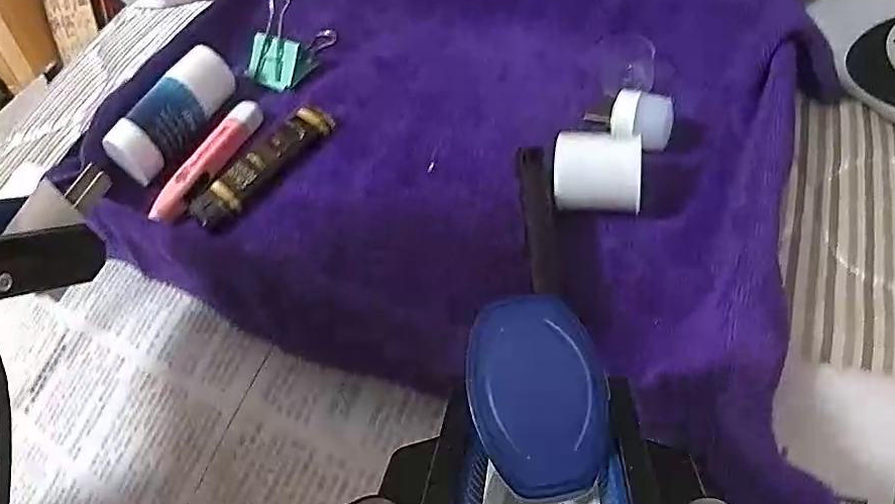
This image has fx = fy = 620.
Prompt: To make the small white bottle @ 178,107's bounding box enclose the white roll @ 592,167 as well, do you extend it on the right or left side?
a. left
b. right
Response: b

Prompt: Were the photo reflected across its vertical midline, where would the white roll end up, right or left?
a. right
b. left
Response: b

